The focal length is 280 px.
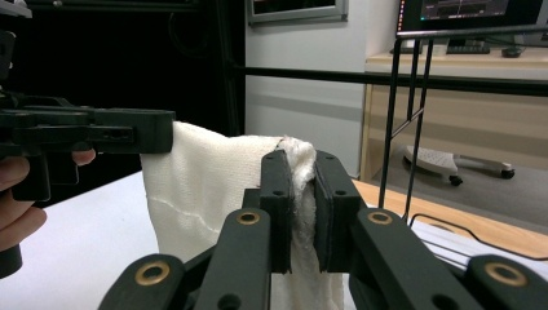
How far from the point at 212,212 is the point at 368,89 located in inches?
56.73

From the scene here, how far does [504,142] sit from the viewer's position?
117.6 centimetres

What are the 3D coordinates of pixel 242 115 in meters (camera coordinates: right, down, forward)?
(-0.189, -0.238, 1.710)

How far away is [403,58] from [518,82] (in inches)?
21.44

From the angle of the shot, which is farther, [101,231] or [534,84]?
[534,84]

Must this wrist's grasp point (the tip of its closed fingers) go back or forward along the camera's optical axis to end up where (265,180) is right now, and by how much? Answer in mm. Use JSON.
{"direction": "back", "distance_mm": 32}

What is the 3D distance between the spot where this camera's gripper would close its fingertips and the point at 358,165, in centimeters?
156.2

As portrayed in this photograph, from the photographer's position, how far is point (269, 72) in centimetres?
140.6

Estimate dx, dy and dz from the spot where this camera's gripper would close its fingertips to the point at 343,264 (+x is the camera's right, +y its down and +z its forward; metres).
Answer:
(0.010, 0.023, -0.036)

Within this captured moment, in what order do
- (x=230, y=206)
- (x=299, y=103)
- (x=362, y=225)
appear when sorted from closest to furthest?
(x=362, y=225) < (x=230, y=206) < (x=299, y=103)

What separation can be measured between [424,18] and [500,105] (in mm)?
679

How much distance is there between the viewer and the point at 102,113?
6.03 inches

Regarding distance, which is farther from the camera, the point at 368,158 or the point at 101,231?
the point at 368,158

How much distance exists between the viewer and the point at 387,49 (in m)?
1.598

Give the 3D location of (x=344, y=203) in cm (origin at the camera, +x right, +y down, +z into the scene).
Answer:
(1.8, 1.2, 7.1)

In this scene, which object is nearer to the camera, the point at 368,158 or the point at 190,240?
the point at 190,240

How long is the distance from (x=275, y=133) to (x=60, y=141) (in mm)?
1780

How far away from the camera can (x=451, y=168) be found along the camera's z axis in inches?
64.42

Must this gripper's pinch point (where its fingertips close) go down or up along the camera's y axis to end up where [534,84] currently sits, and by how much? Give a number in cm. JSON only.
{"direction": "up", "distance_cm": 20.9}

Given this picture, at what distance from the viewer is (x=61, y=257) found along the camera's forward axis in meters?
0.381

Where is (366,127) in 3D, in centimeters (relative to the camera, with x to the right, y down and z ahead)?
(49.6, -14.7, 149.7)

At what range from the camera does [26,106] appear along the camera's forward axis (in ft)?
0.555

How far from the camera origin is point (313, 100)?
5.383ft

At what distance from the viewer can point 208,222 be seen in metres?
0.136

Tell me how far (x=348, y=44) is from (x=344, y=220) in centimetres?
149.4

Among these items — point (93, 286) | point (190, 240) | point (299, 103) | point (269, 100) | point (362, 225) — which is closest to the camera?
point (362, 225)

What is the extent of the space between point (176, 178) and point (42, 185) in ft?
0.241
